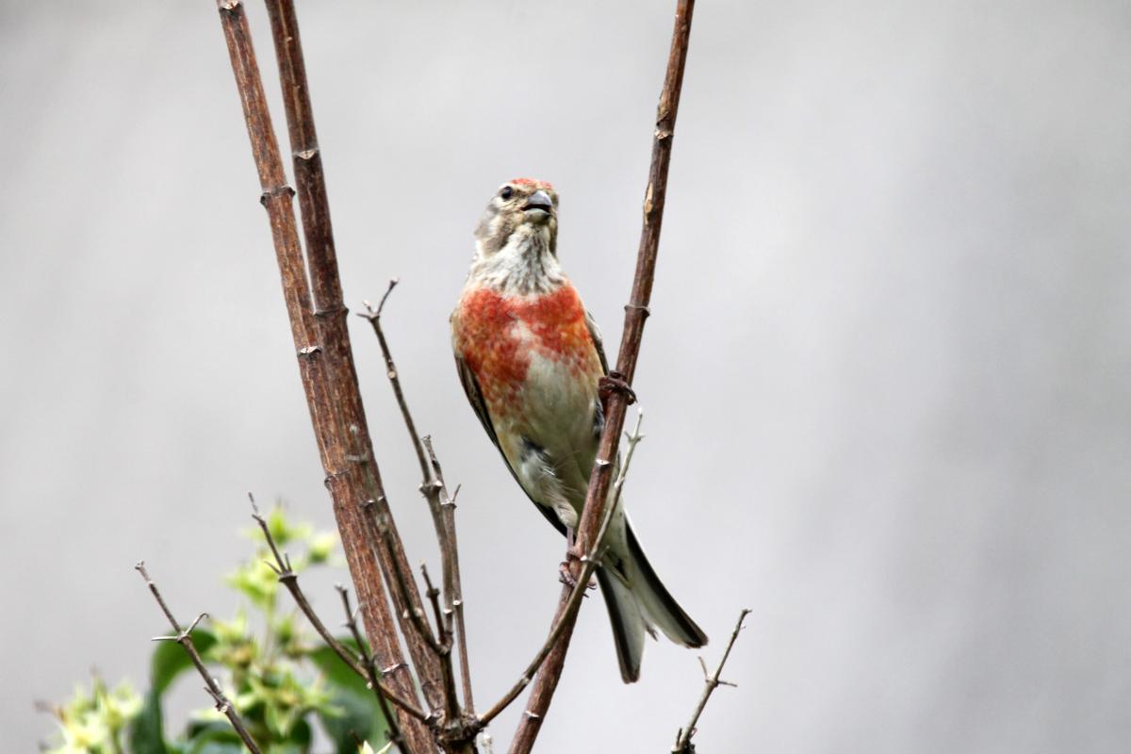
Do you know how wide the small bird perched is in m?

0.035 metres

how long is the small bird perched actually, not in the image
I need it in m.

0.130 metres

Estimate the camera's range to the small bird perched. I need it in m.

0.465 metres

